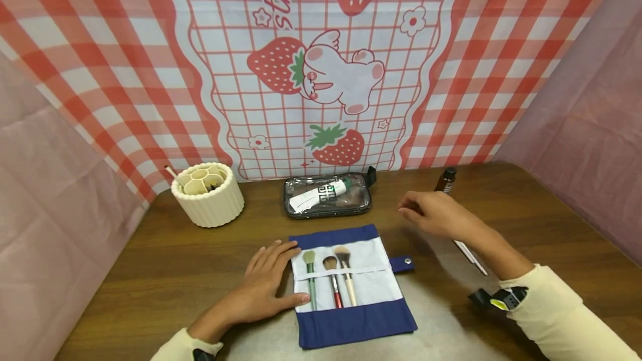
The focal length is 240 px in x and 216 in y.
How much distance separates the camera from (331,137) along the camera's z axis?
0.57m

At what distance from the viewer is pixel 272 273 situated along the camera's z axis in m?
0.42

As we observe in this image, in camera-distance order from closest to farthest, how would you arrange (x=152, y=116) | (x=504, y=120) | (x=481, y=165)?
(x=152, y=116), (x=504, y=120), (x=481, y=165)

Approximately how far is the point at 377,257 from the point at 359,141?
295 mm

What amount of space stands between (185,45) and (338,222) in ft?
1.50

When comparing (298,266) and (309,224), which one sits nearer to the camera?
(298,266)

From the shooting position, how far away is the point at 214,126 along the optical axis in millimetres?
520

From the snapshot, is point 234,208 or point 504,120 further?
point 504,120

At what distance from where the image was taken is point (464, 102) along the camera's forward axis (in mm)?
562

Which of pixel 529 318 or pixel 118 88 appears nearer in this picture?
pixel 529 318

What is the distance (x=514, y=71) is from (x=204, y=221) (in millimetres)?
758

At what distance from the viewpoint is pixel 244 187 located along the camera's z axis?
2.162ft

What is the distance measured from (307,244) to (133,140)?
0.45 m

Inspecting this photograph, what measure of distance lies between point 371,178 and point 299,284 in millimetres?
312

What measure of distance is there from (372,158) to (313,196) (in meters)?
0.20

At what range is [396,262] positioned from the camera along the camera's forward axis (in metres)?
0.46

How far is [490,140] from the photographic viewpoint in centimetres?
64.9

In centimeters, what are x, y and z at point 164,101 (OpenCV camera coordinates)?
(-30.2, -17.0, 46.7)

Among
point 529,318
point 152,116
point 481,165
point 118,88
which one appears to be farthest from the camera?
point 481,165

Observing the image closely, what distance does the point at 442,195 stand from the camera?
0.40 metres

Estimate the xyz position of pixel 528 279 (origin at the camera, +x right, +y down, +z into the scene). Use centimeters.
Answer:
(26.7, 14.1, 31.0)

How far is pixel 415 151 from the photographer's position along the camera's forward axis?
666 mm

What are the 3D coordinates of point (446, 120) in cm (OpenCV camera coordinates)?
(30.9, -16.2, 59.3)
